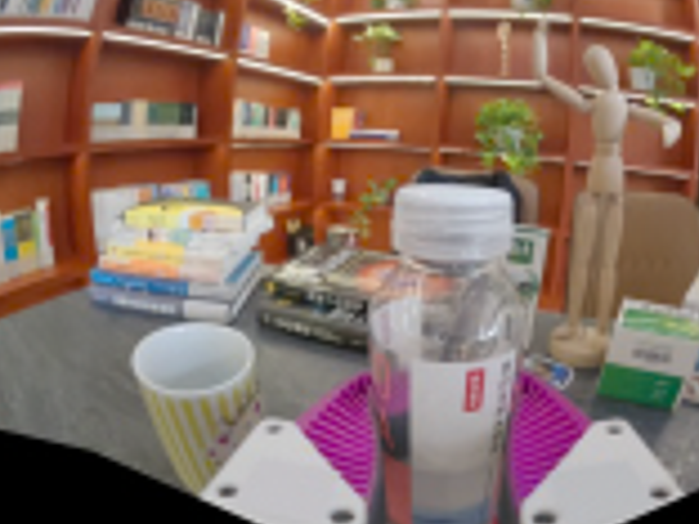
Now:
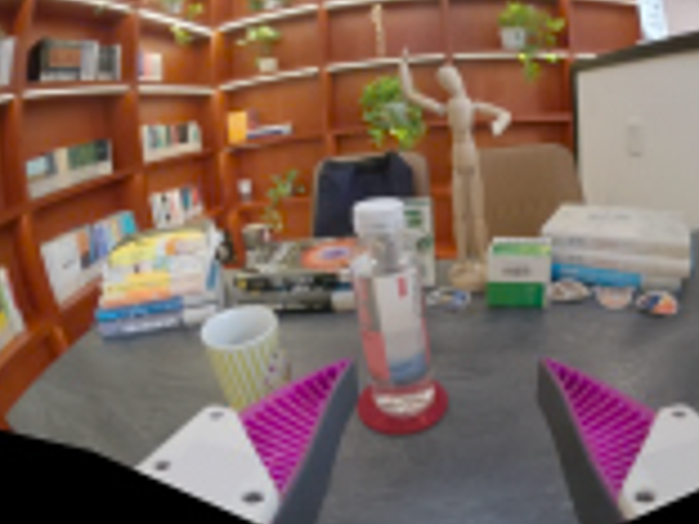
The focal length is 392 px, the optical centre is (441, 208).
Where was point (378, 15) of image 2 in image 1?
[505, 33]
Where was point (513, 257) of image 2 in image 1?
[649, 334]
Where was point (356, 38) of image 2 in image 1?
[479, 52]
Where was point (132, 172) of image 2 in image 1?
[215, 142]
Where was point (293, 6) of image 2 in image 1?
[416, 10]
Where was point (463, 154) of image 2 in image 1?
[606, 173]
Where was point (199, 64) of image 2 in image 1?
[310, 52]
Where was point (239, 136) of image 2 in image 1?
[342, 133]
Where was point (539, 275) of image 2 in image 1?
[681, 366]
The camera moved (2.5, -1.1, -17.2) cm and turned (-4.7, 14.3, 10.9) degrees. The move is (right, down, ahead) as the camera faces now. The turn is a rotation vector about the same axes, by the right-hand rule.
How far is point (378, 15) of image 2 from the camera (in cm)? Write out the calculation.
Match in image 1: (505, 33)
Lens distortion: too large to triangulate
Estimated depth ~ 229.0 cm
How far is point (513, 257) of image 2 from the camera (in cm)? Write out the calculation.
Match in image 1: (649, 334)
Lens distortion: too large to triangulate
Estimated depth ~ 50.3 cm
